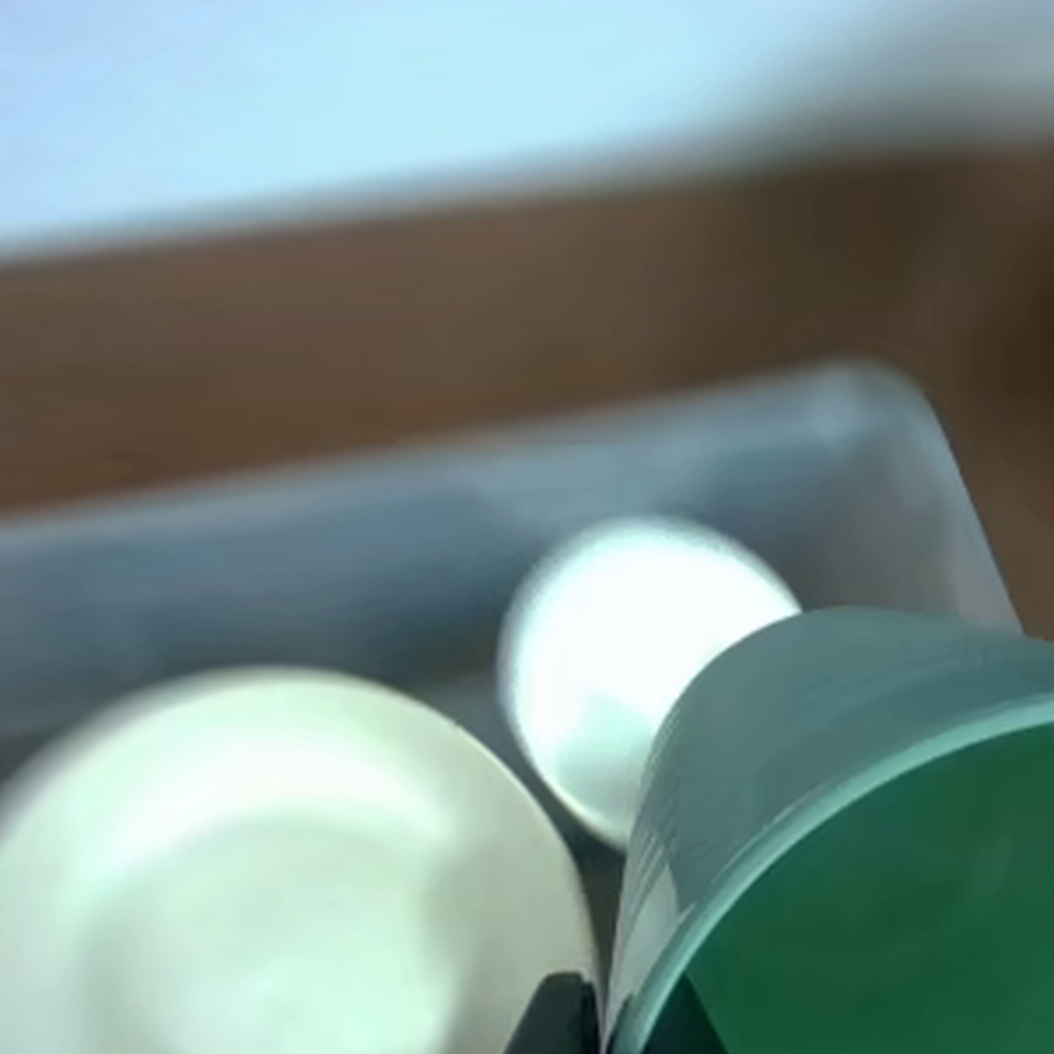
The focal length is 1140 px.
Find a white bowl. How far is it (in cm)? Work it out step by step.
Pixel: (649, 593)
Edge pixels: (536, 765), (709, 531)
Span in pixels = √((709 - 536)² + (765 - 531)²) = 291 px
Physical span ≈ 11.4 cm
Depth = focal length · physical span / span in pixels = 1140 · 11.4 / 291 = 44.7 cm
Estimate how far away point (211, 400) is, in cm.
51.2
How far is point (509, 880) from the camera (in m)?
0.420
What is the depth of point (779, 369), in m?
0.574
